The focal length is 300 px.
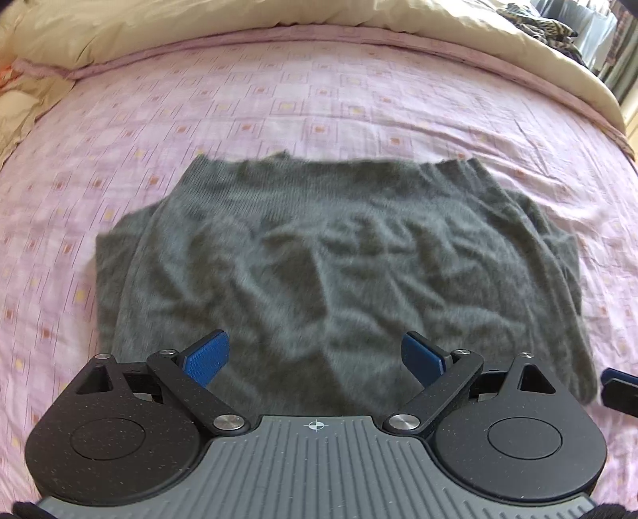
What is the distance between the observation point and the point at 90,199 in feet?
0.822

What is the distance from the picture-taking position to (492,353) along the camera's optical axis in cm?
18.7

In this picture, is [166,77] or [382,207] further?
[166,77]

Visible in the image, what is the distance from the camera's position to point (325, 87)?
1.123 feet

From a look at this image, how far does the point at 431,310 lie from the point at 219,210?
0.182m

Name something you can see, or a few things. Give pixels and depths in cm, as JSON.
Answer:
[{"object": "cream quilt", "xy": [239, 20], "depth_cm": 38.8}, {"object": "pink sheet", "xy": [278, 100], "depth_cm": 32.5}]

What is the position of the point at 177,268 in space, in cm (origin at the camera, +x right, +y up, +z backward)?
(-10.2, -0.2, -20.4)

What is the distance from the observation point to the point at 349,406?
0.173 meters

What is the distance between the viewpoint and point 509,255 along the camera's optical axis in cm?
22.5

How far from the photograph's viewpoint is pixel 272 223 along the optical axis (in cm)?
22.7

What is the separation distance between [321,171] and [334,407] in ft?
0.626

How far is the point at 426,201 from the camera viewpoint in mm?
250

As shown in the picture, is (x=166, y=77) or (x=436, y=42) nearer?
(x=166, y=77)

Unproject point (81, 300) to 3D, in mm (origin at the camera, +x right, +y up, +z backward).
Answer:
(-205, -30, -201)

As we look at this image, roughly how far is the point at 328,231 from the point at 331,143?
0.116 m

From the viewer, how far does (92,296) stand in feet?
0.669

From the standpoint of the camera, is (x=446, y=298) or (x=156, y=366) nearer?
(x=156, y=366)

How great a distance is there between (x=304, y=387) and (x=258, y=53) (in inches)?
19.55
